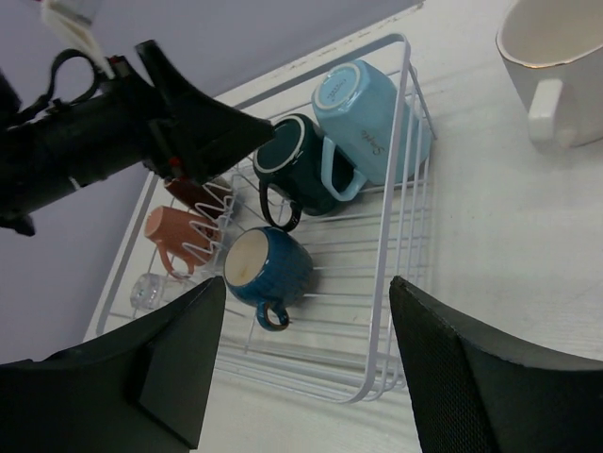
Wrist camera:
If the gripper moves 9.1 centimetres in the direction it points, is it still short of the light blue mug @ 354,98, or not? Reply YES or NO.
YES

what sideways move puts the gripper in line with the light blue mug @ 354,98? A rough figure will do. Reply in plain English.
In the left-right direction, the light blue mug @ 354,98 is displaced from the claw by 0.04 metres right.

